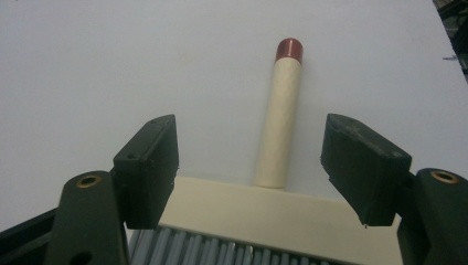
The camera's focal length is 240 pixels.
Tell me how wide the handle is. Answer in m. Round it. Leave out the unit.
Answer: 0.02
